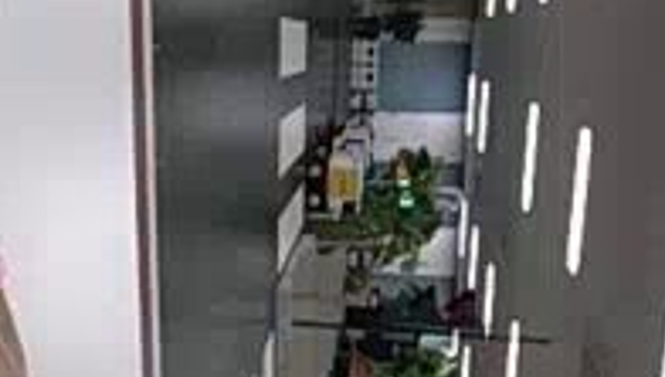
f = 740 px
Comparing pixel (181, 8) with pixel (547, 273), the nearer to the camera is pixel (181, 8).
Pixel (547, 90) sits eight hundred forty centimetres from the camera.
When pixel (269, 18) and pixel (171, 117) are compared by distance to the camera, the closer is pixel (171, 117).
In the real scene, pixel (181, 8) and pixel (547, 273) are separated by five hundred fifty-seven centimetres, point to point.
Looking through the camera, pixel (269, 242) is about six hundred fifty-five centimetres away.
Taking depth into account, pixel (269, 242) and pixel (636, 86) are three hundred nineteen centimetres apart.
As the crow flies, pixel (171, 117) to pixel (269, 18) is two hundred ninety centimetres.
